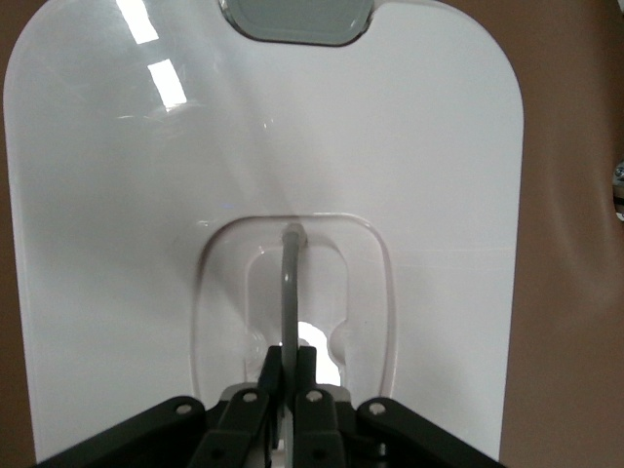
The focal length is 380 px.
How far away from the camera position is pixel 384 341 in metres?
0.19

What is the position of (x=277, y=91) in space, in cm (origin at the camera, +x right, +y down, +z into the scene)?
(-1.6, -6.3, 16.2)

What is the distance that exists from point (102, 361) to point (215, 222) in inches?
3.19

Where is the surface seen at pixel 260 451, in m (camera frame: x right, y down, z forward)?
(-0.015, 0.059, 0.103)

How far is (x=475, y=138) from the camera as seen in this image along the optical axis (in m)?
0.18

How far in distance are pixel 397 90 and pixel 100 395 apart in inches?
7.58

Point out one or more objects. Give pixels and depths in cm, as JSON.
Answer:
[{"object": "grey clip", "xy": [295, 20], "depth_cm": 15.5}, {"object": "lid", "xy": [127, 195], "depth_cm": 16.5}, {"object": "thin grey handle", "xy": [288, 292], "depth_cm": 15.7}]

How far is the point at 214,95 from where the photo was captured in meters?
0.16

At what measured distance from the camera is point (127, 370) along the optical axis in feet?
0.56

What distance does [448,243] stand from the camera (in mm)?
186

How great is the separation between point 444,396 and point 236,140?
164mm

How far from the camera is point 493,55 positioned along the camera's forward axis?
6.70 inches

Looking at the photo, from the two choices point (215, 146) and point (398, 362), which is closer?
point (215, 146)

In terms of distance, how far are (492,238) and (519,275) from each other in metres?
0.37

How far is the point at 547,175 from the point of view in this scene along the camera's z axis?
470mm

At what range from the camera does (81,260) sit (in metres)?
0.16

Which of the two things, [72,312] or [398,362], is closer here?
[72,312]
